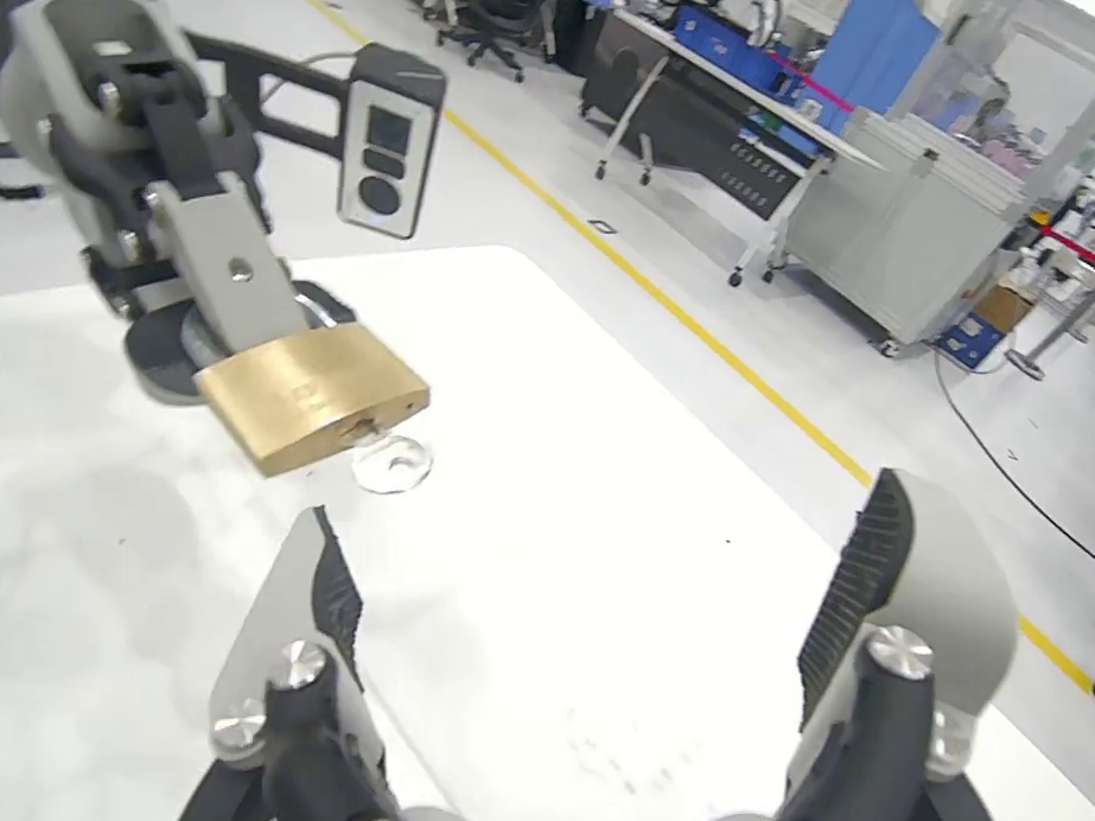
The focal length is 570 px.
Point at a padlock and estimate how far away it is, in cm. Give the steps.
Pixel: (312, 394)
Edges: (226, 427), (400, 358)
Size in pixels = √((400 - 226)² + (427 - 358)²) = 187 px
True size ≈ 4.9 cm
Distance = focal length · true size / size in pixels = 570 · 4.9 / 187 = 14.9 cm
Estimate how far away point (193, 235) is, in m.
0.145
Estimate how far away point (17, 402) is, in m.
0.328
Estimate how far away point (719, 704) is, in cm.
35.1
